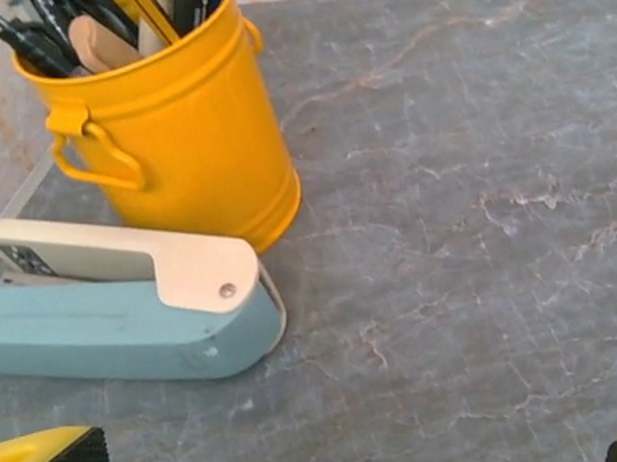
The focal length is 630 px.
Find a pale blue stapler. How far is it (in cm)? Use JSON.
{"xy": [95, 301], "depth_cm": 26.0}
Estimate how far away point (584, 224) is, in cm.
28.4
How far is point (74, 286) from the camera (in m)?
0.267
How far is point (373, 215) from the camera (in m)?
0.312
